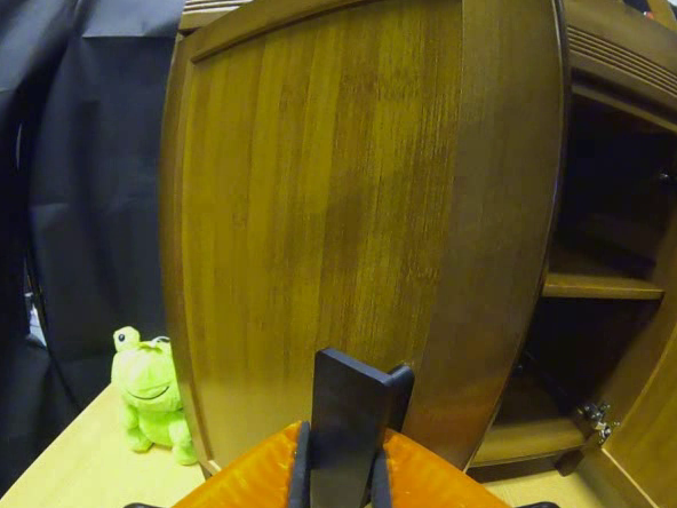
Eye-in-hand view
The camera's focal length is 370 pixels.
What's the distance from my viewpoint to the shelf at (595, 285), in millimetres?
292 mm
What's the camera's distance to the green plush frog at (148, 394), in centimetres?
39.1 cm
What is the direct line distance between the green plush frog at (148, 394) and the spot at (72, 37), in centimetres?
69.3 cm
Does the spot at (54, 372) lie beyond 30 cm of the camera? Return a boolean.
True
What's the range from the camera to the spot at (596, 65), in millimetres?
214 mm
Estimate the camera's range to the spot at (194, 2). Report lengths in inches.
8.4 in
